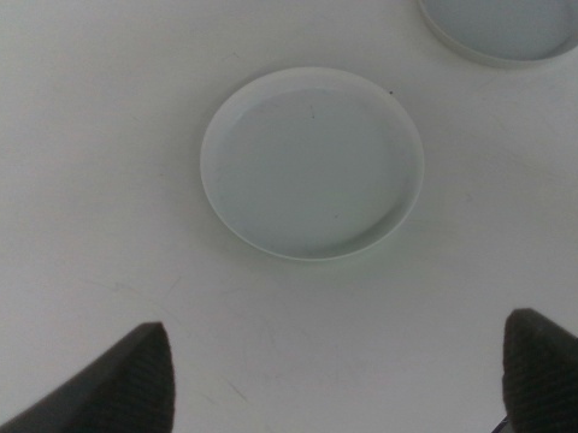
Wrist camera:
(1) Measured side to side, is the pale bowl larger than 15 centimetres?
Solution: Yep
(2) How far from the camera would you say the pale bowl is? Round it. Reply in plain English.
Solution: Roughly 47 centimetres from the viewpoint.
